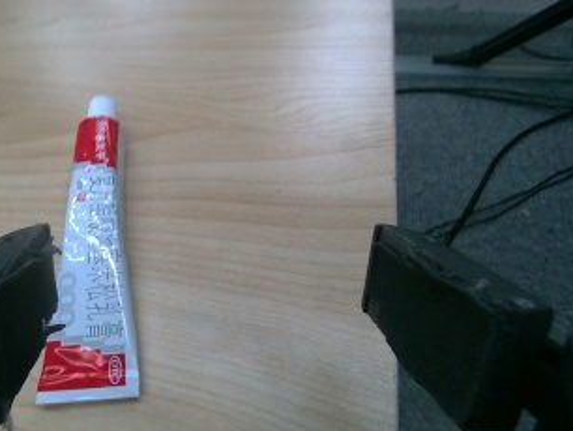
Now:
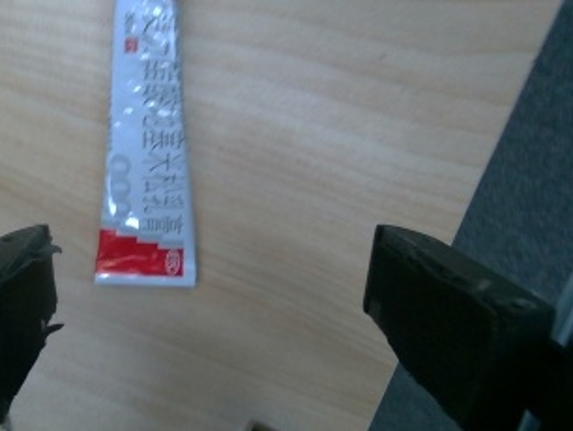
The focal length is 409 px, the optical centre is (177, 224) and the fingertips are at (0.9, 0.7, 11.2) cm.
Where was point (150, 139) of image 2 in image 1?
[93, 257]
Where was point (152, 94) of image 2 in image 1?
[95, 225]
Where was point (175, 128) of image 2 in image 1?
[113, 247]
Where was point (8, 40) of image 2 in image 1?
out of view
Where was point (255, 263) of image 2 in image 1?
[201, 368]
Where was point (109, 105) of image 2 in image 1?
[62, 238]
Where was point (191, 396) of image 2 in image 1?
out of view
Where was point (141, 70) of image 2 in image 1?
[87, 210]
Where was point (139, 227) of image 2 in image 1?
[82, 335]
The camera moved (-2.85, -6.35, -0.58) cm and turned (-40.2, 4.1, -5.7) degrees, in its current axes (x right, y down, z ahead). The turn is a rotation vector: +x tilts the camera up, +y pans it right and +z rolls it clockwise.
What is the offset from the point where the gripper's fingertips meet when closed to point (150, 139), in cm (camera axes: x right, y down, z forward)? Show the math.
Same point in image 1: (93, 257)
Lens distortion: small
Without the rotation = (93, 257) rotated by (40.2, -4.1, 5.7) degrees = (50, -85)
Shift in y = -85 - 139 = -224 px
Pixels from centre = -85 - 224 = -309 px
Depth = (focal length × move down - pixels from centre × move ahead) / shift = (409 × (-6.35) - (-309) × (-0.58)) / (-224) = (-2597.15 - 179.22) / (-224) = -2776.37 / (-224) = 12.4 cm
Right of the camera = (x - centre x) × depth / focal length = (150 - 177) × 12.4 / 409 = -0.8 cm
Down from the camera = (y - centre y) × depth / focal length = (139 - 224) × 12.4 / 409 = -2.6 cm
From the fingertips = (right, down, depth) - fingertips = (-0.8, -2.6, 12.4) - (0.9, 0.7, 11.2) = (-1.7, -3.3, 1.2) cm
If I closed now, would that point be between the fingertips? no
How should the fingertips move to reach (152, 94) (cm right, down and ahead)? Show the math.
Same point in image 1: (95, 225)
Lens distortion: small
Without the rotation = (95, 225) rotated by (40.2, -4.1, 5.7) degrees = (50, -138)
Shift in y = -138 - 94 = -232 px
Pixels from centre = -138 - 224 = -362 px
Depth = (focal length × move down - pixels from centre × move ahead) / shift = (409 × (-6.35) - (-362) × (-0.58)) / (-232) = (-2597.15 - 209.96) / (-232) = -2807.11 / (-232) = 12.1 cm
Right of the camera = (x - centre x) × depth / focal length = (152 - 177) × 12.1 / 409 = -0.7 cm
Down from the camera = (y - centre y) × depth / focal length = (94 - 224) × 12.1 / 409 = -3.8 cm
From the fingertips = (right, down, depth) - fingertips = (-0.7, -3.8, 12.1) - (0.9, 0.7, 11.2) = (-1.6, -4.5, 0.9) cm
If I closed now, would that point be between the fingertips? no
